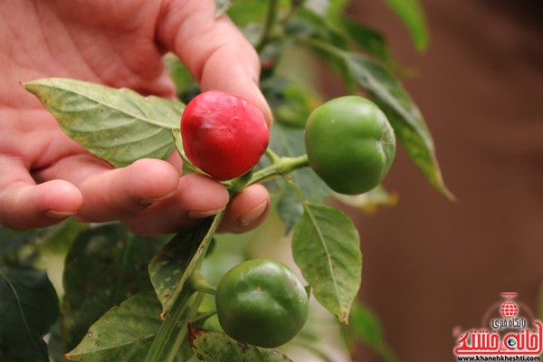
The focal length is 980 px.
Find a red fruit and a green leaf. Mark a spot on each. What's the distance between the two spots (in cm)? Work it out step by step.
Red fruit: at (223, 134), depth ≈ 31.8 cm
Green leaf: at (111, 118), depth ≈ 33.7 cm
Offset across the image ≈ 4.0 cm
Depth offset = 33.7 - 31.8 = 1.9 cm
Straight-line distance = sqrt(offset across the image^2 + depth offset^2) = sqrt(4.0^2 + 1.9^2) = 4.4 cm
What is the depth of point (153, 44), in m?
0.428
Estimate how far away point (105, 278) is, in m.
0.385
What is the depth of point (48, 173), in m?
0.377
